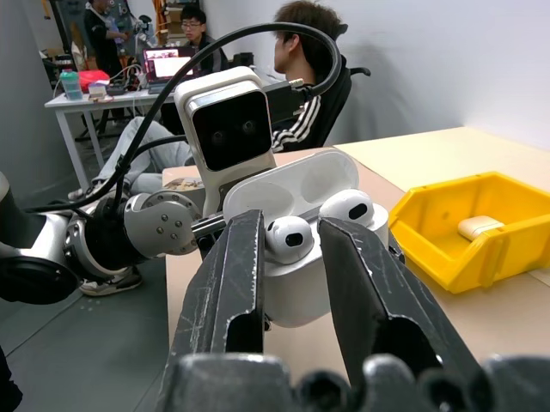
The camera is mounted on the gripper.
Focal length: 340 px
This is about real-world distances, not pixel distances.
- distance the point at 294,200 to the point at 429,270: 26.6 centimeters
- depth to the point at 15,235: 26.7 centimeters
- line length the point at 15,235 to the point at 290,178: 25.4 centimeters
